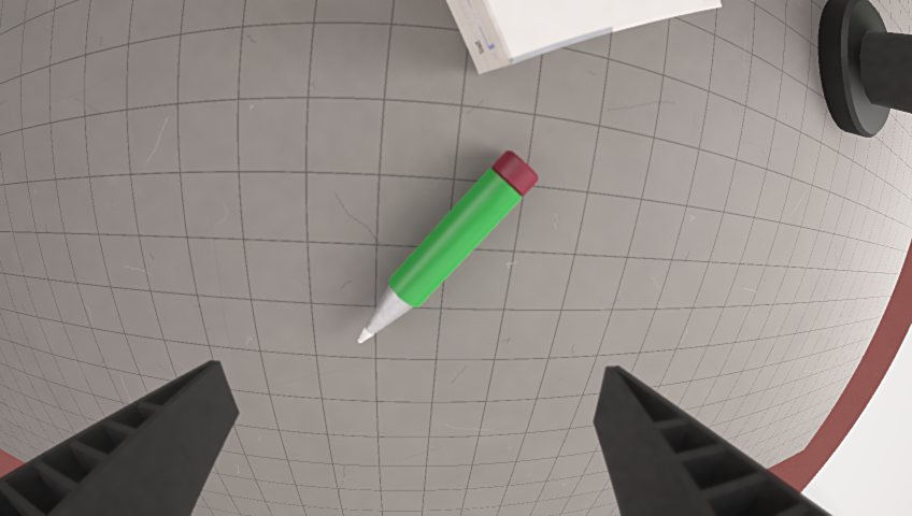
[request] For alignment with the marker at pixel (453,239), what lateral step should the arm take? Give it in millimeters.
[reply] 10 mm right
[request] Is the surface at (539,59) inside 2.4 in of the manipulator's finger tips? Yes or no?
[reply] No
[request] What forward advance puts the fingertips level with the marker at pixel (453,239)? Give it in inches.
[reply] 2.4 in
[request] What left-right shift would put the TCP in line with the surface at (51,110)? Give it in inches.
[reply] 6.7 in left
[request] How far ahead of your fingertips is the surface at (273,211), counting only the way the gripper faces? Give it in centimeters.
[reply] 6.6 cm
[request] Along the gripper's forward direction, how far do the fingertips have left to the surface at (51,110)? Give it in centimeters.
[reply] 4.7 cm
